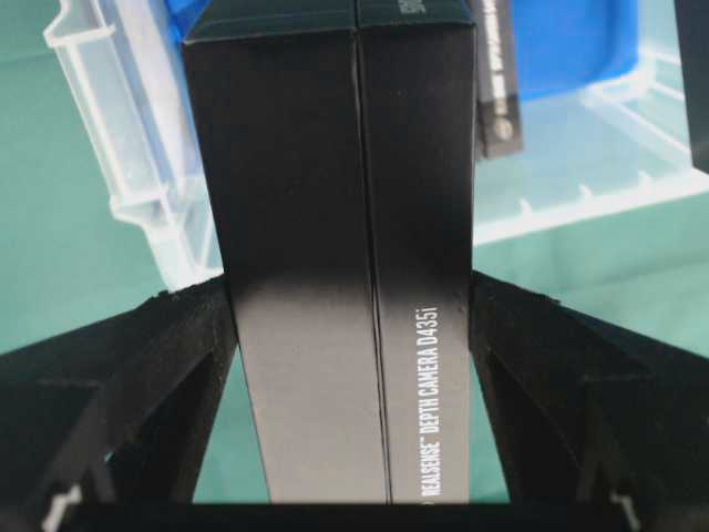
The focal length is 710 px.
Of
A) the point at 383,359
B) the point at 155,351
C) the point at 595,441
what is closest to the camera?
the point at 595,441

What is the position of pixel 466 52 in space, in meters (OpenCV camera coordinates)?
(0.022, -0.037, 0.126)

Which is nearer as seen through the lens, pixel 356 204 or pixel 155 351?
pixel 155 351

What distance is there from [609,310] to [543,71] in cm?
23.0

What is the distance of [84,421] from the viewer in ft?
0.31

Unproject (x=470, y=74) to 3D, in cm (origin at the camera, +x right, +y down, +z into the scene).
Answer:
(2.3, -3.4, 12.8)

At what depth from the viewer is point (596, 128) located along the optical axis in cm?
39.3

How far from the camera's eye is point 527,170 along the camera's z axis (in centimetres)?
36.5

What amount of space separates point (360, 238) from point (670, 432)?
0.245ft

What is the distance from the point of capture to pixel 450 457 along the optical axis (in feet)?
0.58

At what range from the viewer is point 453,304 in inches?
6.12

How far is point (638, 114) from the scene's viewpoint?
0.40 meters

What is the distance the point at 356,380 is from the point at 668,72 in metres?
0.34

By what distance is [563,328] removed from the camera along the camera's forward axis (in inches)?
4.62

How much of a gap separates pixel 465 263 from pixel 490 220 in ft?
0.62

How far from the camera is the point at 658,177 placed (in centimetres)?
33.3

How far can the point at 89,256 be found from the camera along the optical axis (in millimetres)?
480

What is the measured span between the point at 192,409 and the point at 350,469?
2.19 inches

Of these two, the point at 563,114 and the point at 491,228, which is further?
the point at 563,114

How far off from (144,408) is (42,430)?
0.03 m

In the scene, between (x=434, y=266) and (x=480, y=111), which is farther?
(x=480, y=111)

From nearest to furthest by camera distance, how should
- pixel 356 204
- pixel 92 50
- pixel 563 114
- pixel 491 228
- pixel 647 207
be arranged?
pixel 356 204, pixel 92 50, pixel 491 228, pixel 563 114, pixel 647 207

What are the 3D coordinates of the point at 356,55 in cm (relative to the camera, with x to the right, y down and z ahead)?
(0.2, -3.7, 12.7)
